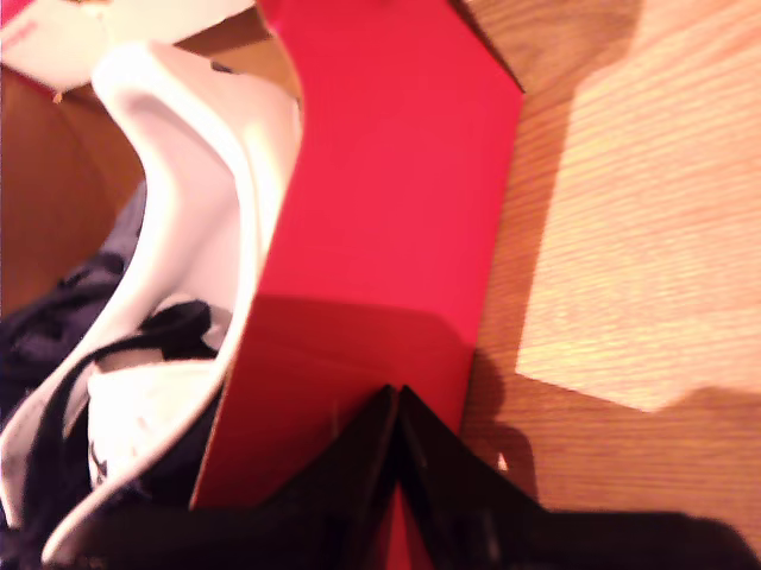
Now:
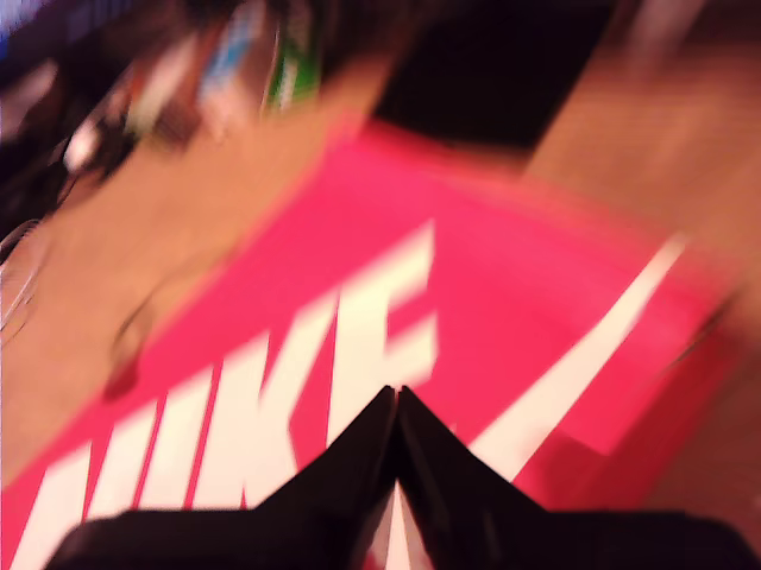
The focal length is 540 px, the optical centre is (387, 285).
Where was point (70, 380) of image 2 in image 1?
out of view
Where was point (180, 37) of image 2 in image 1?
out of view
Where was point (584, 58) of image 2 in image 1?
out of view
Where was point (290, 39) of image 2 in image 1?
out of view
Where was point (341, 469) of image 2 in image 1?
on the gripper
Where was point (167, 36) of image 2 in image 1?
out of view
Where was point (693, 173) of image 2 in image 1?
out of view
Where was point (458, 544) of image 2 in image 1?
on the gripper
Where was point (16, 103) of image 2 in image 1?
out of view
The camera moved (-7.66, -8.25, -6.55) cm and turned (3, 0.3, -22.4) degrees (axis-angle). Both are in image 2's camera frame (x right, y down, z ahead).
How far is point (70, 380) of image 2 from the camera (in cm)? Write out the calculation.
Match in image 1: out of view, so can't triangulate
Estimated depth: about 50.8 cm
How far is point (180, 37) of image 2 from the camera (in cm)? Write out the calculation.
Match in image 1: out of view, so can't triangulate
Estimated depth: about 75.3 cm
